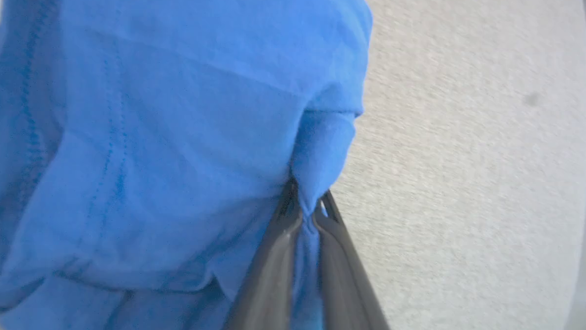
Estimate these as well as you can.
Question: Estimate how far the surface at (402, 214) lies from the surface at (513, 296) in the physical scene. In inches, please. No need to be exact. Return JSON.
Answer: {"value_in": 5}

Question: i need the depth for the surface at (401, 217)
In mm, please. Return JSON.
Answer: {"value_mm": 167}

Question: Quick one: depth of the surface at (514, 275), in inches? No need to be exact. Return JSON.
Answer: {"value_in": 8}

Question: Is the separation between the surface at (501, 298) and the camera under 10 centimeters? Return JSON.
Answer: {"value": false}

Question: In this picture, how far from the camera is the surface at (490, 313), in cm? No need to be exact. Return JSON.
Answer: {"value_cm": 19}

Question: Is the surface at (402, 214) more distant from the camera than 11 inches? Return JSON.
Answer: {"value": false}

